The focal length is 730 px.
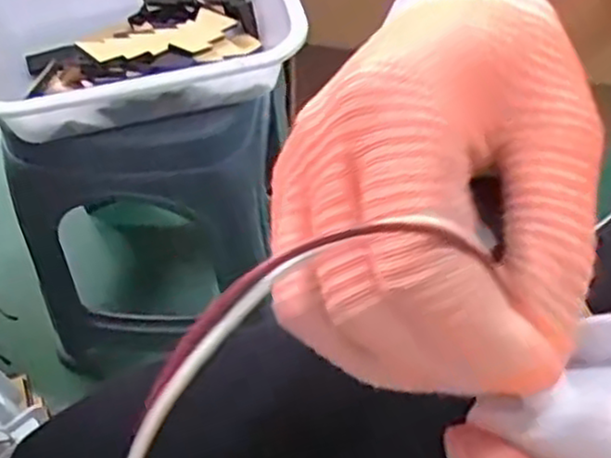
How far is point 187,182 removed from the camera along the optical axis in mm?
753

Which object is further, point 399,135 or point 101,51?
point 101,51

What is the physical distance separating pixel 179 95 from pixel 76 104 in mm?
103

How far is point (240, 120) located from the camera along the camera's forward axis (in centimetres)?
72.1

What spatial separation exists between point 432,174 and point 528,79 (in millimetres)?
46

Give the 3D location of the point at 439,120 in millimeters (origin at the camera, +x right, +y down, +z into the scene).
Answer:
(29, -24, 159)

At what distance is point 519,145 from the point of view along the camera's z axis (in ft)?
0.589

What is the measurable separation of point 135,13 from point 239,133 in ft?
0.664

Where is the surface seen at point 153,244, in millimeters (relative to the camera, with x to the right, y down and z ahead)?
(-239, 24, 1126)

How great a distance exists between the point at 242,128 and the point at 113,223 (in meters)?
0.447

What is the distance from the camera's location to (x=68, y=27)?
0.780 meters

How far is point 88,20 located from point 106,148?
0.576 ft

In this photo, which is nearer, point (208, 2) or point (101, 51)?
point (101, 51)

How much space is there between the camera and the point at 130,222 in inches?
43.48

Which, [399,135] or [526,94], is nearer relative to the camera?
[399,135]

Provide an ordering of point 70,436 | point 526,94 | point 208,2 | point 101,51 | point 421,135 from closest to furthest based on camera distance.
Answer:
point 421,135 < point 526,94 < point 70,436 < point 101,51 < point 208,2

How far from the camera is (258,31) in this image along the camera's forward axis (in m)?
0.786

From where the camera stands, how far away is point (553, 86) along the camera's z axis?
183mm

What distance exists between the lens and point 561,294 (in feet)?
0.560

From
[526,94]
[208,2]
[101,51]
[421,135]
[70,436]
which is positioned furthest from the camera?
[208,2]

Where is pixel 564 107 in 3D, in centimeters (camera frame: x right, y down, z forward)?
(6.2, -3.0, 18.2)

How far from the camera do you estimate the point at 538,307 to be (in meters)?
0.169
